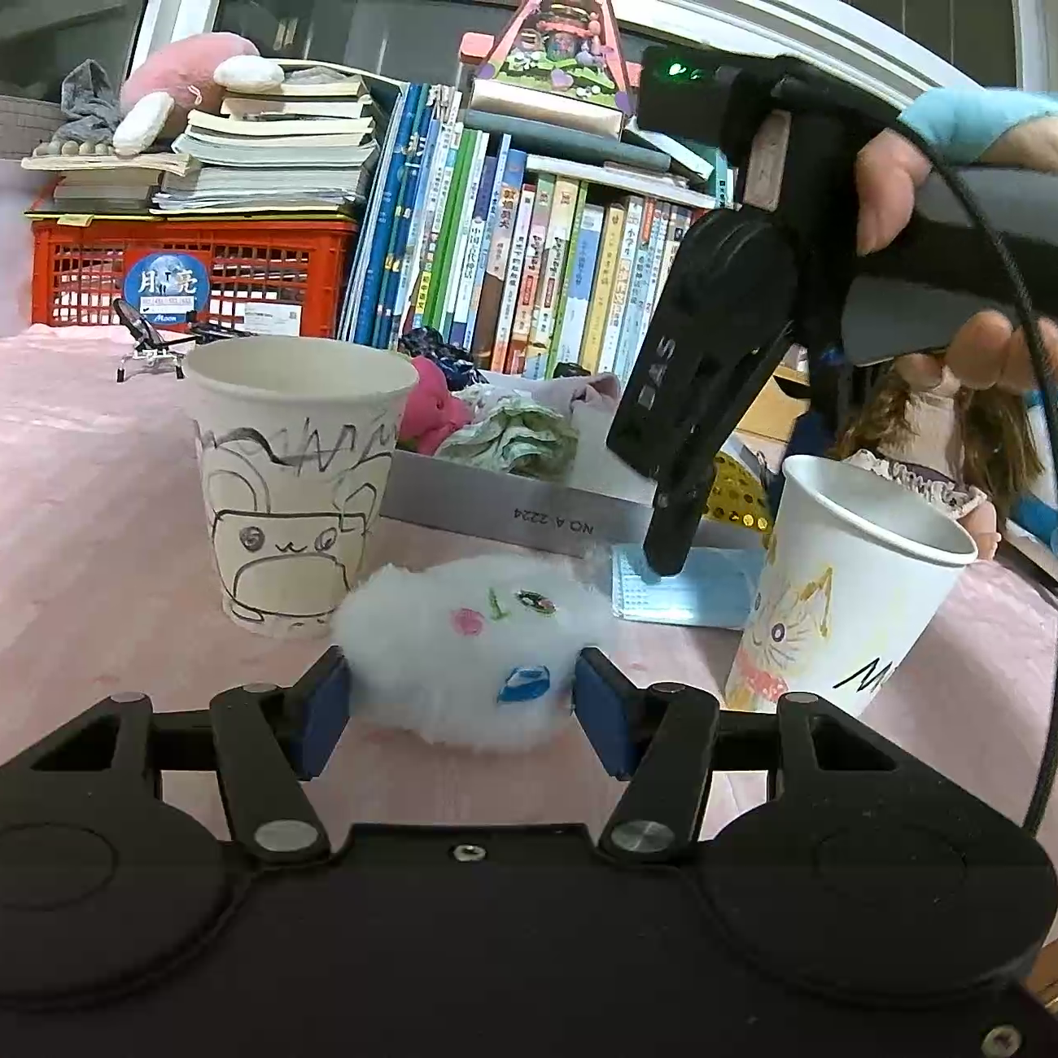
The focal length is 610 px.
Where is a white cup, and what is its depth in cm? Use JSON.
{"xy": [298, 420], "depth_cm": 15.7}
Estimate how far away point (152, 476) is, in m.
0.28
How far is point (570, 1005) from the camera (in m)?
0.04
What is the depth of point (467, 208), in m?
0.55
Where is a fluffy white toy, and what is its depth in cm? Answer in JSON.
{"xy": [465, 652], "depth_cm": 13.6}
